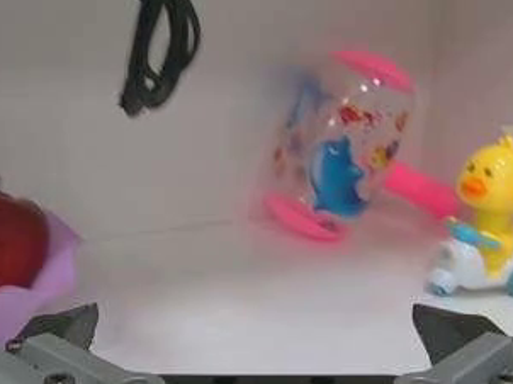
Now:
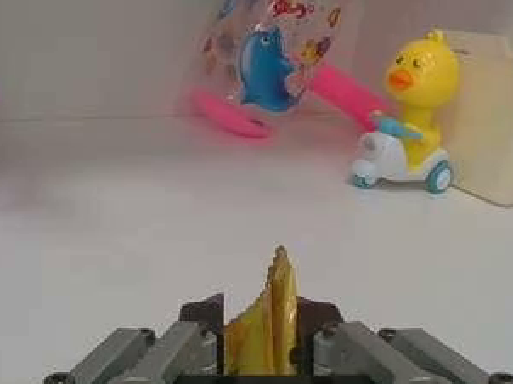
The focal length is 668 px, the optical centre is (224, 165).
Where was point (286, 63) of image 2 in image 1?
[356, 169]
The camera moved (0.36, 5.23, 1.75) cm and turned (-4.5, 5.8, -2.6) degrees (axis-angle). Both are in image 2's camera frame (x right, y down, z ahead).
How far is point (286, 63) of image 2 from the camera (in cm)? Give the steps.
Match in image 1: (356, 169)
Lens distortion: small
Without the rotation = (356, 169) rotated by (4.5, -5.8, 2.6) degrees = (288, 121)
Disparity in y = 121 − 63 = 58 px
Pixels from centre = 121 − 165 = -44 px
Depth = (focal length × move down − pixels from centre × move ahead) ÷ disparity = (668 × 5.23 − (-44) × 1.75) ÷ 58 = (3493.64 − (-77)) ÷ 58 = 3570.64 ÷ 58 = 61.6 cm
